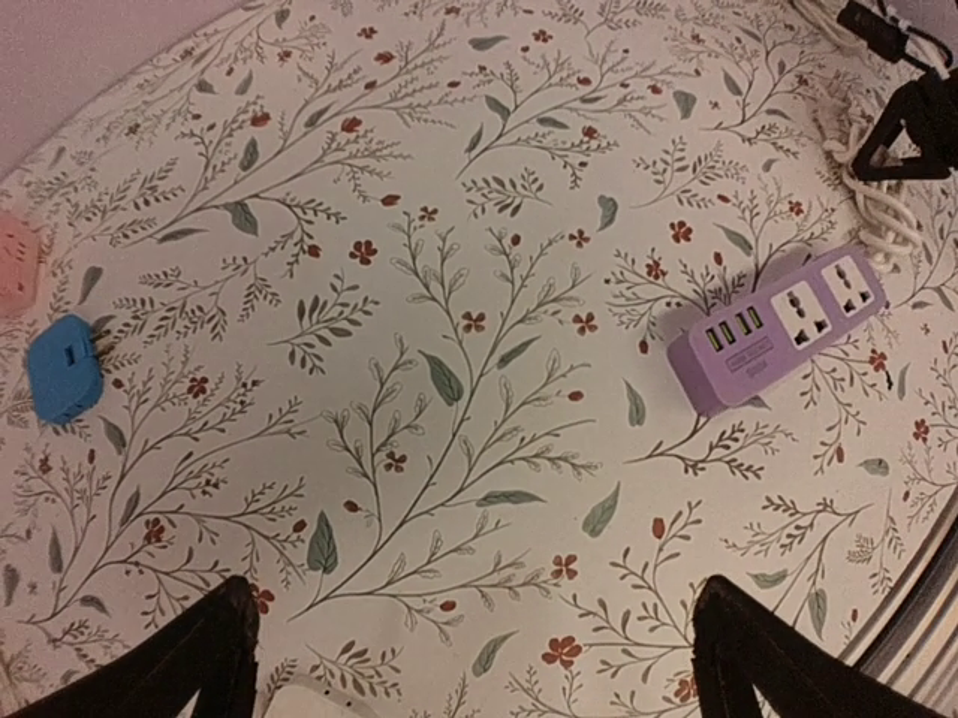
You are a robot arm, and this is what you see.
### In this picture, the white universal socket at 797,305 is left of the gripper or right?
Right

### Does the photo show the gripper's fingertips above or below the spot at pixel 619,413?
Below

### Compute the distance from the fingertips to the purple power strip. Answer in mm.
Around 225 mm

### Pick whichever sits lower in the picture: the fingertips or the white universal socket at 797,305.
The fingertips

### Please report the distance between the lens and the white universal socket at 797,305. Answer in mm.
Around 254 mm

